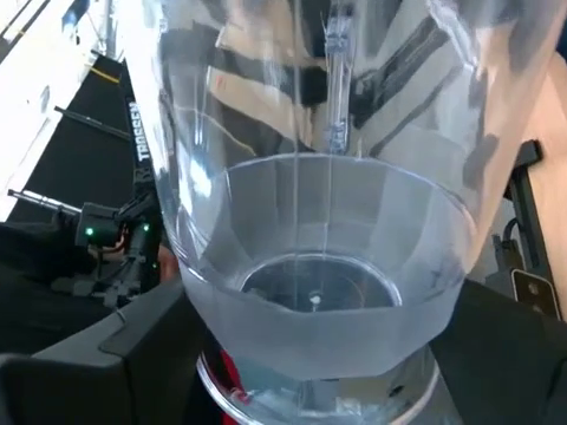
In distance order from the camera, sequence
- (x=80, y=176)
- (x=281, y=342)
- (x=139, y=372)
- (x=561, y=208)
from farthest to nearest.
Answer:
1. (x=80, y=176)
2. (x=561, y=208)
3. (x=281, y=342)
4. (x=139, y=372)

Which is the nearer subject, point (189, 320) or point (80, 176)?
point (189, 320)

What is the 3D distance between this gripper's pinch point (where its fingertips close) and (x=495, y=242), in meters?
0.306

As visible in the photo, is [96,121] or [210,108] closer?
[210,108]

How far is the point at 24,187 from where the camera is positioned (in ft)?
6.429

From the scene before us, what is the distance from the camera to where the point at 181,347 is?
0.081 m

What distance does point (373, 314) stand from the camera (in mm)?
79

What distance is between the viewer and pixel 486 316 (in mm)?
75

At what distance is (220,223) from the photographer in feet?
0.266

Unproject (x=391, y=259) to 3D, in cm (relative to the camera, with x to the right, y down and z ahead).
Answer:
(2.3, 1.0, 8.3)

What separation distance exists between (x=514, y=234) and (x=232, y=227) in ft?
1.219

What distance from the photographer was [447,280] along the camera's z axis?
84 millimetres

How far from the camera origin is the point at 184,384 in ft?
0.273

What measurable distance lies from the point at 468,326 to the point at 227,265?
0.172ft

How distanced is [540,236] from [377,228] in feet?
1.122

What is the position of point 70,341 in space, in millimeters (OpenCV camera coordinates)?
(-35, 21, 61)

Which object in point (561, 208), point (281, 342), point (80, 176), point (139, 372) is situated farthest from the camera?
point (80, 176)

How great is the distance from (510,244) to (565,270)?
44mm

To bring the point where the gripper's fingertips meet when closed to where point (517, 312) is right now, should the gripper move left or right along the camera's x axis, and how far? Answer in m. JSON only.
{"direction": "right", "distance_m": 0.038}

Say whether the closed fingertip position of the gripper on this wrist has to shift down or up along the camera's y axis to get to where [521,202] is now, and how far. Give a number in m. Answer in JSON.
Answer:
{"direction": "up", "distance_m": 0.029}

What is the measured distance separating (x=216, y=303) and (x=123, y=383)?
0.091ft

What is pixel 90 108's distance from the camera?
7.371 ft

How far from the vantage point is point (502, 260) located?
0.330 meters

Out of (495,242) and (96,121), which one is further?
(96,121)

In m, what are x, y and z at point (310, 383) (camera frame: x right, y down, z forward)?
(0.006, 0.040, 0.090)

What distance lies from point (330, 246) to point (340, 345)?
0.071 feet

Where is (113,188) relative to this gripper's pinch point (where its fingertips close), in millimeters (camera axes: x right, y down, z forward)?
(-972, -157, 2034)
